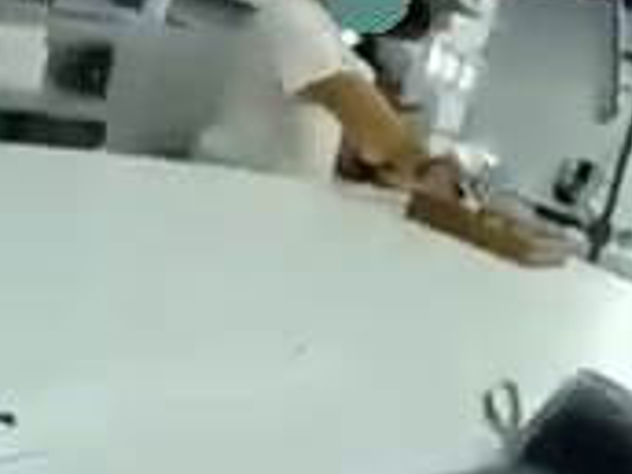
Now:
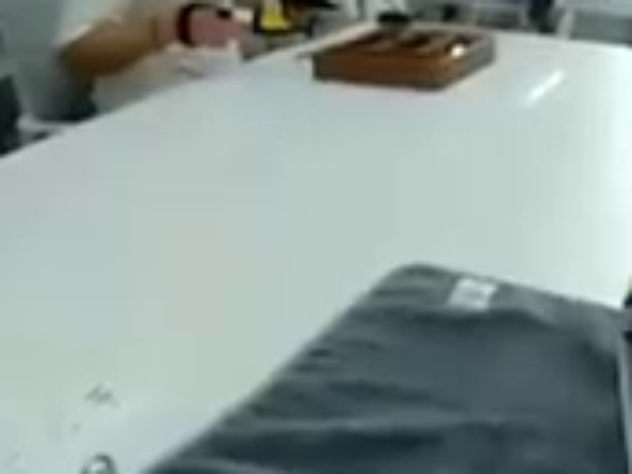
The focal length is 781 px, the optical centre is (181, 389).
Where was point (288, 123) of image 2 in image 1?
[401, 235]
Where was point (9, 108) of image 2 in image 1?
hidden
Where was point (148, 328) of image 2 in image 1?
[332, 321]
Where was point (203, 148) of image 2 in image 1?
[327, 221]
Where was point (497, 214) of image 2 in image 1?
[621, 366]
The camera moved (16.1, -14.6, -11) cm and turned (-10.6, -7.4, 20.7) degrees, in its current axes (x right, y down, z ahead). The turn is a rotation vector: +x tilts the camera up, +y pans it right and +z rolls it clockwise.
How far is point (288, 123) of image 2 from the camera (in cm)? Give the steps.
Same point in image 1: (401, 235)
Lens distortion: too large to triangulate
Estimated depth ≈ 109.1 cm
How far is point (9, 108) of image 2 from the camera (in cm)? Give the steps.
Same point in image 1: hidden, so can't triangulate
Estimated depth ≈ 285.6 cm
